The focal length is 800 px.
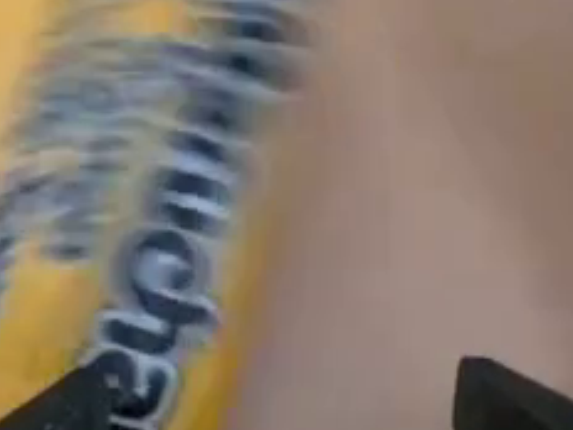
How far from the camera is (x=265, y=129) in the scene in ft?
0.460

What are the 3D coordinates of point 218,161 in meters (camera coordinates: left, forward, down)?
(0.011, 0.132, -0.009)

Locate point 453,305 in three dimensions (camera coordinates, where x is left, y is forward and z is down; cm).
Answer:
(-2.9, 14.4, 1.6)

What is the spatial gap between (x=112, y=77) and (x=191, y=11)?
2.0 centimetres

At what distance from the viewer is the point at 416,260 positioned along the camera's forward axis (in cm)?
14.7

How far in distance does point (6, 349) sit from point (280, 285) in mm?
49

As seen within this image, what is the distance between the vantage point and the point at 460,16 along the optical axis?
173 millimetres

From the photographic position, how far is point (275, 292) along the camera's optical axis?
0.466ft

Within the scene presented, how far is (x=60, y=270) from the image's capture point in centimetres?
12.0

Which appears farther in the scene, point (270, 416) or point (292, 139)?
point (292, 139)

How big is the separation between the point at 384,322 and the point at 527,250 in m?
0.030

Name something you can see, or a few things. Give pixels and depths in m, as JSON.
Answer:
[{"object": "yellow packet", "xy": [25, 258], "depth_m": 0.121}]

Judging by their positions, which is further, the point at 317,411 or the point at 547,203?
the point at 547,203

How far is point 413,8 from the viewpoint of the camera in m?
0.173

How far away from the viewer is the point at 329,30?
0.169 m

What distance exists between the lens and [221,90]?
13.8cm

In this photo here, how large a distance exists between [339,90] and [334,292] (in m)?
0.043
